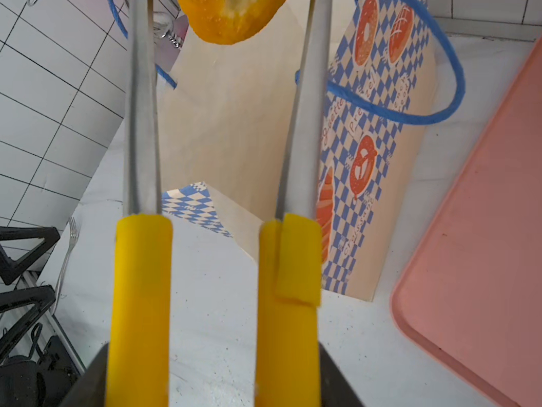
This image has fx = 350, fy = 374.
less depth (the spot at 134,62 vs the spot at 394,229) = the spot at 134,62
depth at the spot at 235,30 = 13cm
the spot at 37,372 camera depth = 52cm
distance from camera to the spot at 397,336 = 43cm
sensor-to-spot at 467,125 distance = 45cm
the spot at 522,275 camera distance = 40cm
